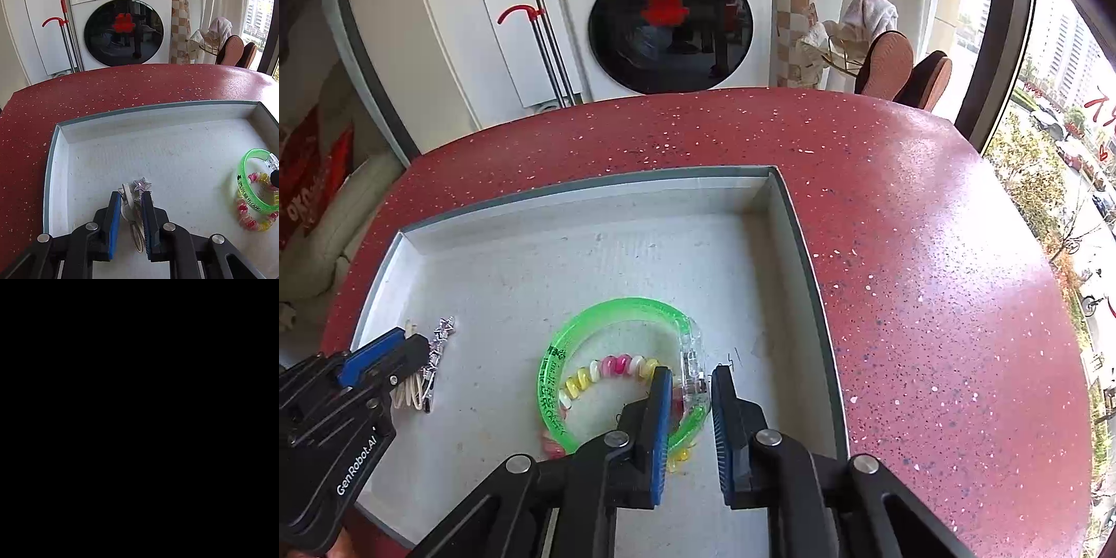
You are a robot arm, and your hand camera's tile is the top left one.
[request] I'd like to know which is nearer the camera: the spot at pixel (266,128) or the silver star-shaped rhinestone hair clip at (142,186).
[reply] Pretty sure it's the silver star-shaped rhinestone hair clip at (142,186).
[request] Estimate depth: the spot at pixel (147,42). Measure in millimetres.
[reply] 909 millimetres.
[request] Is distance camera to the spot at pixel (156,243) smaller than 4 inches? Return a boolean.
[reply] true
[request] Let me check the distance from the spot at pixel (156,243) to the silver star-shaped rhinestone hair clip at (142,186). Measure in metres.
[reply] Approximately 0.079 metres.
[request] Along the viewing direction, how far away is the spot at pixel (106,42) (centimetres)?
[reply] Estimated at 85.1 centimetres.
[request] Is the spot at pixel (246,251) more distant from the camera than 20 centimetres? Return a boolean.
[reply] false
